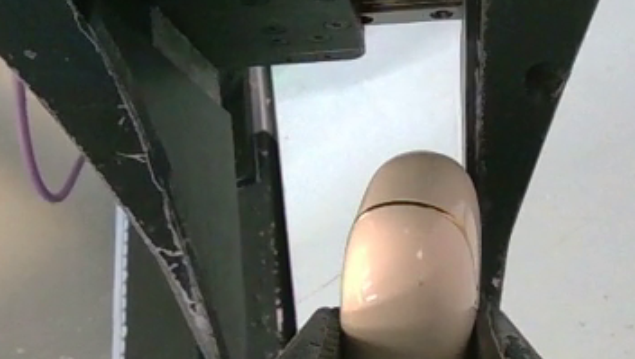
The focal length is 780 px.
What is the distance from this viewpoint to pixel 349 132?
0.548m

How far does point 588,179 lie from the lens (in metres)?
0.447

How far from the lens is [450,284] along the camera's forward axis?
0.121 m

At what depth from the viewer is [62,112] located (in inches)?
5.84

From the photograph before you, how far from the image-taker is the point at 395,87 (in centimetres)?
54.9

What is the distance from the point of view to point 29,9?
0.129m

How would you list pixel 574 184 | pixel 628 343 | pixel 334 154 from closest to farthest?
1. pixel 628 343
2. pixel 574 184
3. pixel 334 154

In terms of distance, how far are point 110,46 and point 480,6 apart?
62 millimetres

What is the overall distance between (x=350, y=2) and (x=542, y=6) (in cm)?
5.7

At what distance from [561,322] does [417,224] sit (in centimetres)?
32.2

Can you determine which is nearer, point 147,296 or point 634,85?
point 634,85

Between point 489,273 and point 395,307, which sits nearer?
point 395,307

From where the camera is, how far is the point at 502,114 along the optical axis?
0.140 meters

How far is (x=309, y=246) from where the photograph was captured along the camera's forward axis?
0.516m

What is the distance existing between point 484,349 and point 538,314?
0.324 meters

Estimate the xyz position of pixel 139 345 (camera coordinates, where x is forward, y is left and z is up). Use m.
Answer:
(0.534, 0.118, -0.112)

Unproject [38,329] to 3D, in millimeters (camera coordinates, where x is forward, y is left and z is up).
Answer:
(586, 200, -110)

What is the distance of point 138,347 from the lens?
1.755 feet

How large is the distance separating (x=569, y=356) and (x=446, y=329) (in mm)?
312

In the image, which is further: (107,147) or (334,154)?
(334,154)

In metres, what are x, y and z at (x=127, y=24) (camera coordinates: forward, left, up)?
(0.144, 0.033, 0.027)

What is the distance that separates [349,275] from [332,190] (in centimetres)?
40.3

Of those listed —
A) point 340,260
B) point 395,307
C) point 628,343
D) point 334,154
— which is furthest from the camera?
point 334,154
